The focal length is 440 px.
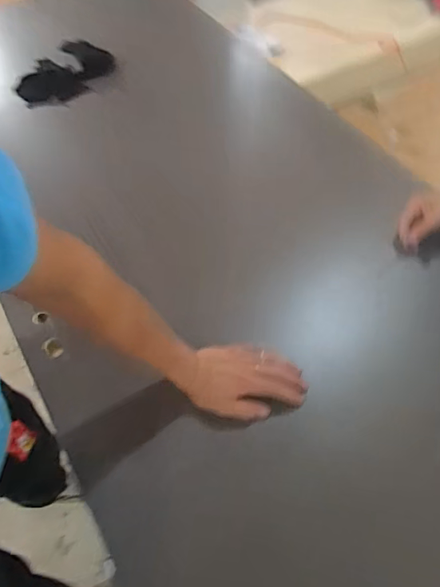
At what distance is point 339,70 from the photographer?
2287 mm

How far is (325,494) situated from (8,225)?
0.68m

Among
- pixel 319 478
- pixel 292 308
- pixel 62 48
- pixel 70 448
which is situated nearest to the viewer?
pixel 70 448

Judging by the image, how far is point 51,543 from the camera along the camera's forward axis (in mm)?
1245

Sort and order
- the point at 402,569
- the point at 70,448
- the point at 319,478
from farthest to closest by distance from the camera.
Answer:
the point at 319,478 → the point at 402,569 → the point at 70,448

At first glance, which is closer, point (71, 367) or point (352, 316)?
point (71, 367)

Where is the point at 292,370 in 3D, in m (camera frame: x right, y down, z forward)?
(0.107, 0.113, 0.650)

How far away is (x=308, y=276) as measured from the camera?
879 millimetres

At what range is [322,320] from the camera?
0.87m

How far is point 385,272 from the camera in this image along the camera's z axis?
2.713ft

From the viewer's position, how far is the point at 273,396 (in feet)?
2.06

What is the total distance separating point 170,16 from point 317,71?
131.3cm

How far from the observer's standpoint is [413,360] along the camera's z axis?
814 mm

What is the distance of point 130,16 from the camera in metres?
1.22

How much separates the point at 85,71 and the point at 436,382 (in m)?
1.06

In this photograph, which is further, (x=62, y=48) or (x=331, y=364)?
(x=62, y=48)

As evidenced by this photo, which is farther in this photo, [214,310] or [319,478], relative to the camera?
[214,310]

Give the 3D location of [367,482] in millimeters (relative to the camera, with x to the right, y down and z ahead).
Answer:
(258, 330, 766)

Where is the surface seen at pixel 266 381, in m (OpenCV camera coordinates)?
(0.067, 0.127, 0.635)

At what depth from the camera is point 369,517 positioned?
725 mm

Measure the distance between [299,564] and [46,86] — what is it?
111.5 cm

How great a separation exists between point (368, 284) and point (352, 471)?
34.3 centimetres

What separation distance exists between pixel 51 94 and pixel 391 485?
1.10m
